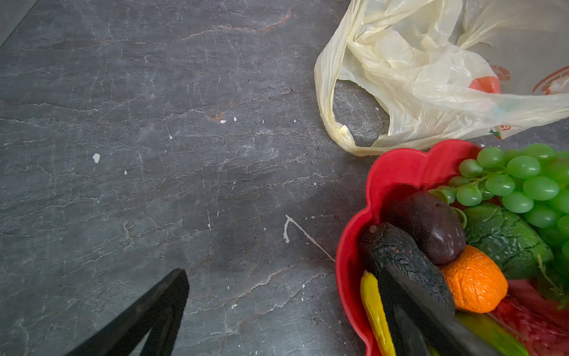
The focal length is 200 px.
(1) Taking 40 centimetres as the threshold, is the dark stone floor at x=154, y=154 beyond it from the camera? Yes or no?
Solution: No.
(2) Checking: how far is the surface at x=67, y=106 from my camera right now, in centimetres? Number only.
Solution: 22
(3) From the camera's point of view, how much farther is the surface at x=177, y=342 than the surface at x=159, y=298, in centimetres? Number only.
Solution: 8
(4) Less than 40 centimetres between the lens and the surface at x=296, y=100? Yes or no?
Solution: Yes.
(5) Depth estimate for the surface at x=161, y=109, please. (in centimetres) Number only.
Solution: 23
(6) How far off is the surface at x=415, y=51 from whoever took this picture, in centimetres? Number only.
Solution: 22
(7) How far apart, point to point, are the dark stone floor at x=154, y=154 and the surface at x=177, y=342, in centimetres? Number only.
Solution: 16
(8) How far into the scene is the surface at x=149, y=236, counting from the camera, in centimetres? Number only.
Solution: 18
